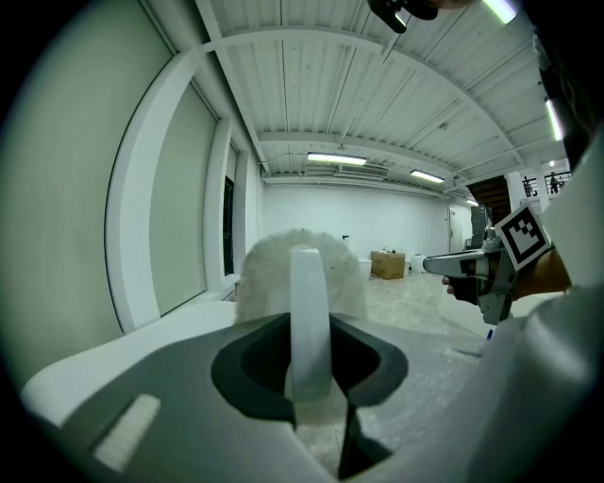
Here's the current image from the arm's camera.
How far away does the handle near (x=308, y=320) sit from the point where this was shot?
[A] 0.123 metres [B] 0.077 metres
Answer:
B
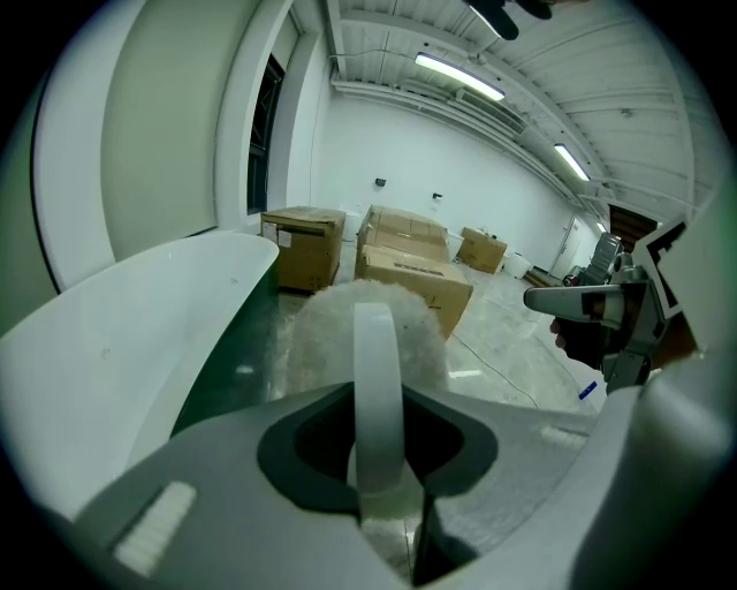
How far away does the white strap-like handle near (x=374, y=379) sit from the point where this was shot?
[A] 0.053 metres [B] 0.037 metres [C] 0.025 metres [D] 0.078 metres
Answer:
D
